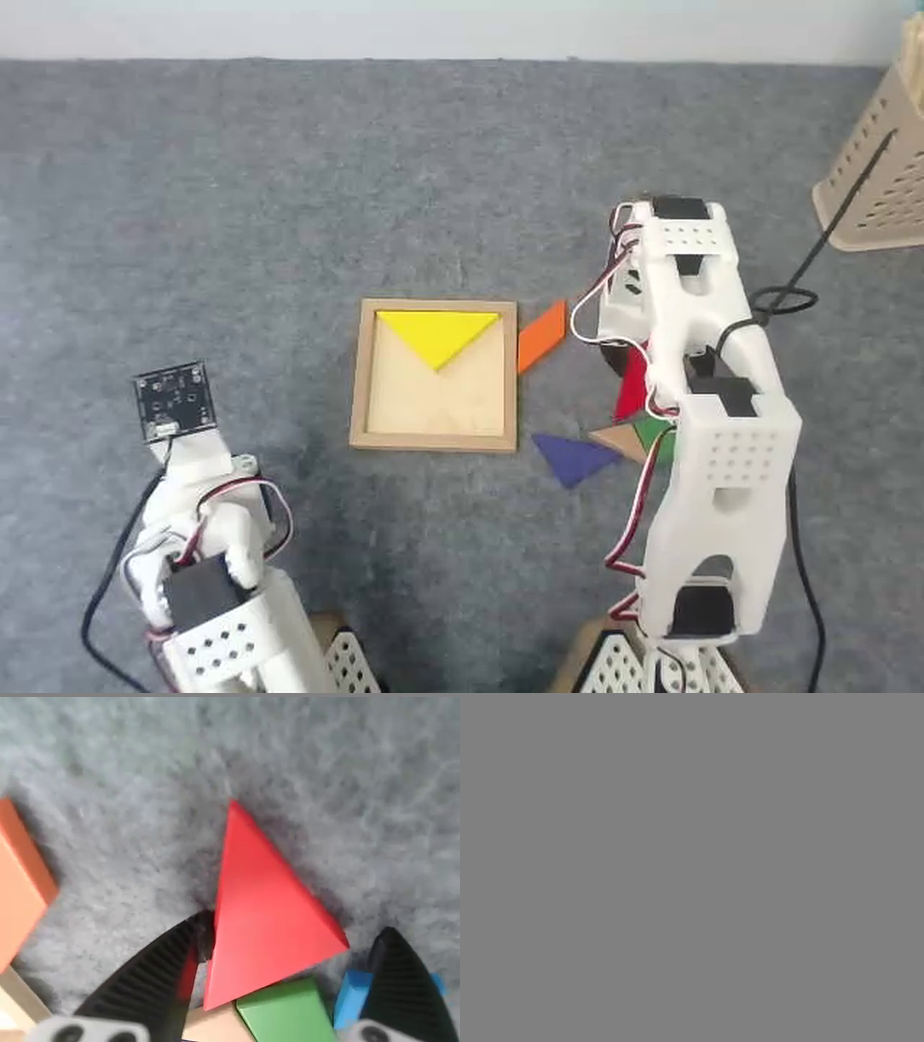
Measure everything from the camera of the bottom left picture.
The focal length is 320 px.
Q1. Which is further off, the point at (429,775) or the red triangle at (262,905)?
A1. The red triangle at (262,905).

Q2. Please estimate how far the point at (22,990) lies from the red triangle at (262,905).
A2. 112 mm.

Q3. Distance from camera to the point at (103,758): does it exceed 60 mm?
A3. Yes.

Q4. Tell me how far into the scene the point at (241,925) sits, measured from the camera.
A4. 111 mm.

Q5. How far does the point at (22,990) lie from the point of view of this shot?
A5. 138 mm.

